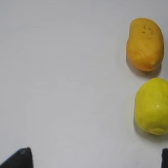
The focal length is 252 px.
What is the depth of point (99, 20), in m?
0.564
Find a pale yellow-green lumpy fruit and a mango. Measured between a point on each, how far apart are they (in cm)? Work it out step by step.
Pale yellow-green lumpy fruit: at (157, 107), depth ≈ 34.8 cm
Mango: at (146, 43), depth ≈ 43.4 cm
Gap in the image plane ≈ 10.7 cm
Depth gap = 43.4 - 34.8 = 8.6 cm
Straight-line distance = √(gap in the image plane² + depth gap²) = √(10.7² + 8.6²) = 13.7 cm
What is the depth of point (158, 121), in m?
0.349
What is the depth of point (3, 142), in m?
0.388
